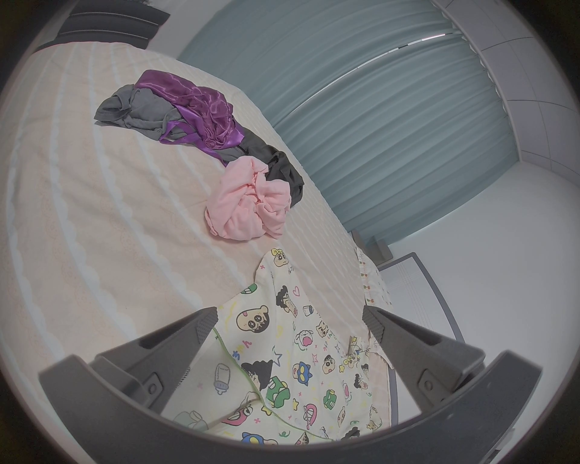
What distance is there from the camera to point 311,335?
290 millimetres

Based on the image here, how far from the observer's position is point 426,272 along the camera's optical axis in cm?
95.4

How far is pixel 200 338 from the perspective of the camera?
7.2 cm

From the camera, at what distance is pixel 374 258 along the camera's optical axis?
141.8 centimetres

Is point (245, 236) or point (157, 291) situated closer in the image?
point (157, 291)

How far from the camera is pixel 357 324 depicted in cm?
51.8

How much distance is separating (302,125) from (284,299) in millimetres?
1397

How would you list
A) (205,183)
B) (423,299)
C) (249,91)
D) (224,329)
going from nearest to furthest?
(224,329), (205,183), (423,299), (249,91)

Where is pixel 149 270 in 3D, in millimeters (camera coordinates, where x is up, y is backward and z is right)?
(-43, -136, -155)

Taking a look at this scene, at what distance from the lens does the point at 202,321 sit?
7.5cm

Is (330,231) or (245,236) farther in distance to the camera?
(330,231)

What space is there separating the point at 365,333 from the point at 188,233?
710 mm

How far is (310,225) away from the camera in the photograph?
0.61 meters

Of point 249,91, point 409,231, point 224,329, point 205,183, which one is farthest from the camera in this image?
point 409,231

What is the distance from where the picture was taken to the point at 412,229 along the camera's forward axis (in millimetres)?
1387

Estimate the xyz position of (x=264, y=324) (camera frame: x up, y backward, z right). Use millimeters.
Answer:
(-132, -203, -34)

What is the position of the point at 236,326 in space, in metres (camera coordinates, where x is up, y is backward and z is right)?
(-0.125, -0.182, -0.069)

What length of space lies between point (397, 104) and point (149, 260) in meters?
1.71

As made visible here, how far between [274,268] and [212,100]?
0.40 meters

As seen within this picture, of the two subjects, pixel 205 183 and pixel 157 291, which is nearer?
pixel 157 291

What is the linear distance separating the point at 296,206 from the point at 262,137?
410 mm

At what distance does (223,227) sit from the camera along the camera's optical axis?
0.720ft

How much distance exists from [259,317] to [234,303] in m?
0.04
